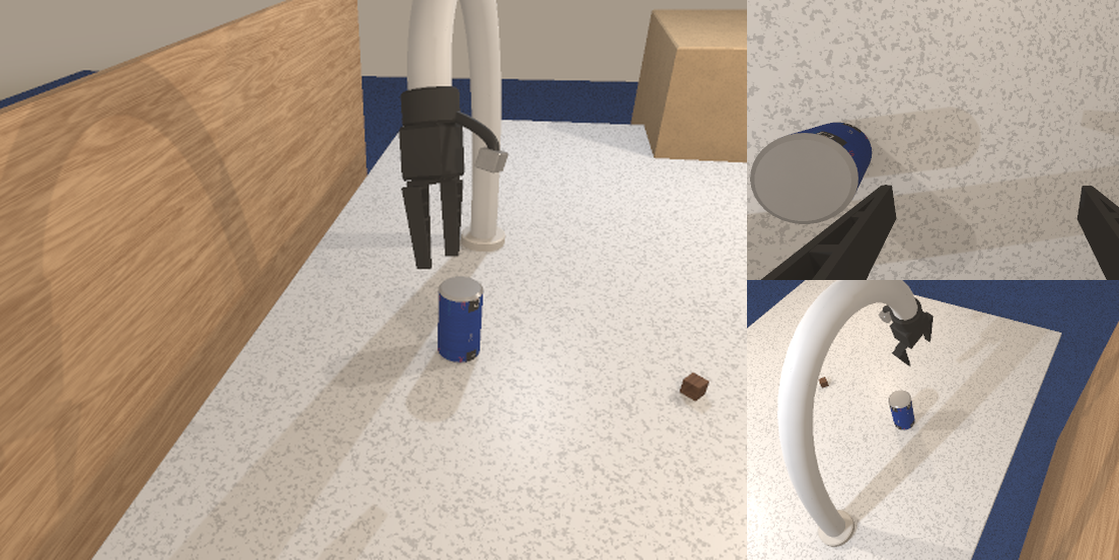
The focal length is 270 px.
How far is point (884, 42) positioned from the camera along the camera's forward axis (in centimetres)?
32.1

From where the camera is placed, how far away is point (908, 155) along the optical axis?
33.9cm

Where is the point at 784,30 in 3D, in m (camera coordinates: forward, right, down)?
(0.310, -0.143, -0.107)

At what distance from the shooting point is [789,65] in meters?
0.315

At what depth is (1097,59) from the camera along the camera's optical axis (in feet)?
1.152

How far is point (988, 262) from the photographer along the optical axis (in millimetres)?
370

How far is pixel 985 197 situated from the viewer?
0.357 metres

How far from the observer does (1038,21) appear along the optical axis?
1.102 feet

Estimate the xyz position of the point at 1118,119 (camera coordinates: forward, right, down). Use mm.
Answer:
(367, 275, -32)

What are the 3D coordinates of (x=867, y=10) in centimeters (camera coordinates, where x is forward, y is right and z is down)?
(31.5, -6.6, -13.7)

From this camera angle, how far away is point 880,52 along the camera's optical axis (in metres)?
0.322

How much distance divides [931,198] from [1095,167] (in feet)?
0.800

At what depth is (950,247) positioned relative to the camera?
360 mm
